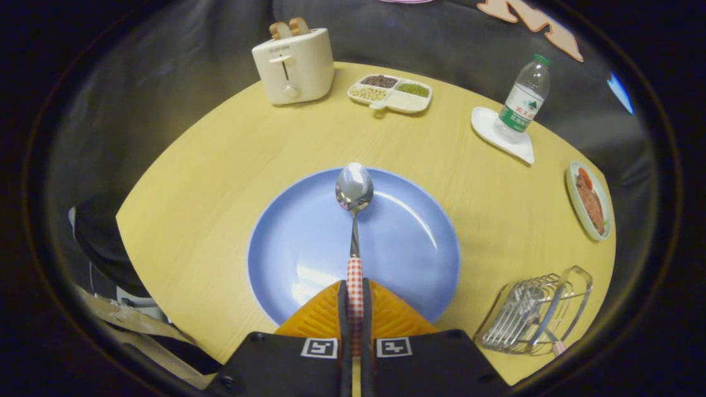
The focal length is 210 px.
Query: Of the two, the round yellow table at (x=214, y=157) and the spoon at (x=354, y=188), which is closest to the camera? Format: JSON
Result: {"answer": "spoon"}
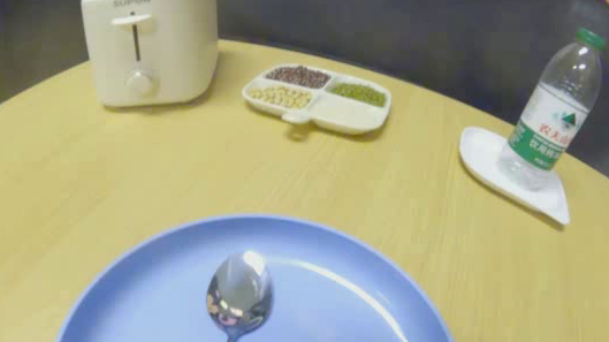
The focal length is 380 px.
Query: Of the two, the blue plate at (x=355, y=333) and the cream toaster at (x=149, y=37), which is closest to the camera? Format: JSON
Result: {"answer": "blue plate"}
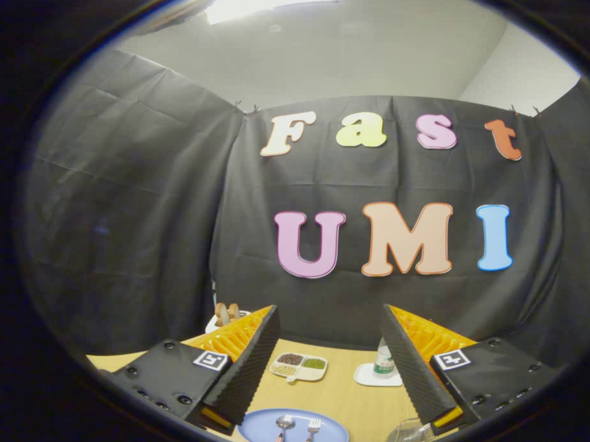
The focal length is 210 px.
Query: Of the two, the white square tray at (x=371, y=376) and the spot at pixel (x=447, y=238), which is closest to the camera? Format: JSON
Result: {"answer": "white square tray at (x=371, y=376)"}
